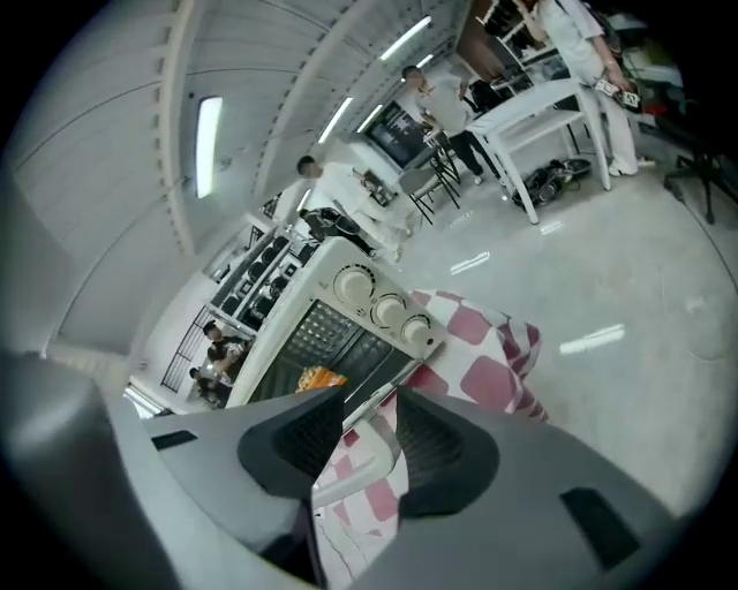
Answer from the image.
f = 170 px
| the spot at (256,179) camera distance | 271.9 cm |
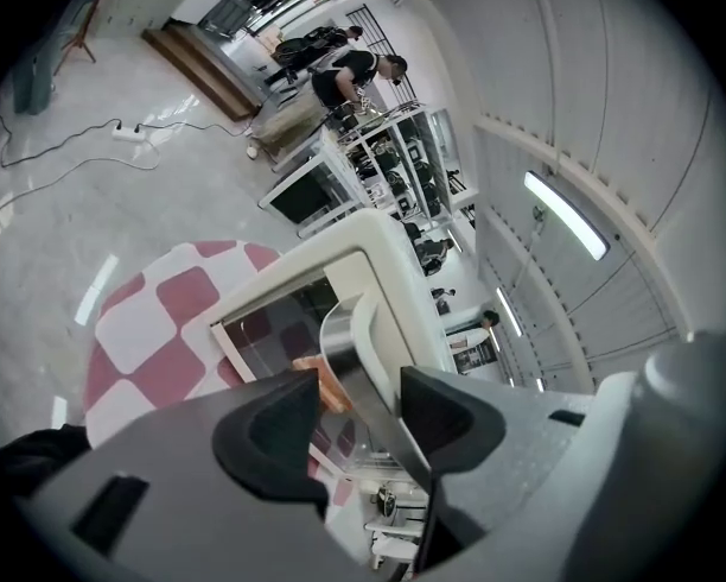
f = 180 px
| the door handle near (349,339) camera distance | 8.1 cm |
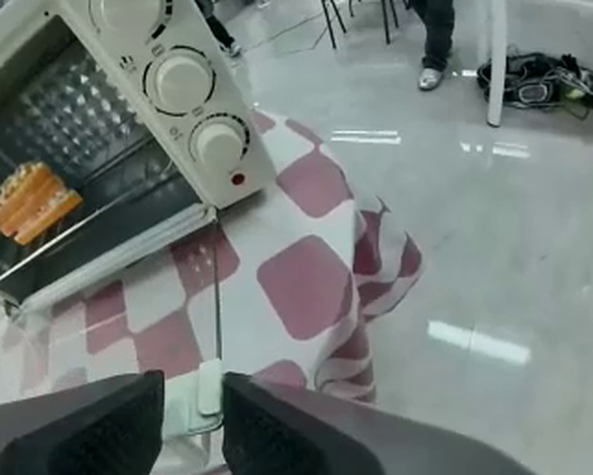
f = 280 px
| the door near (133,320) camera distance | 24.2 cm |
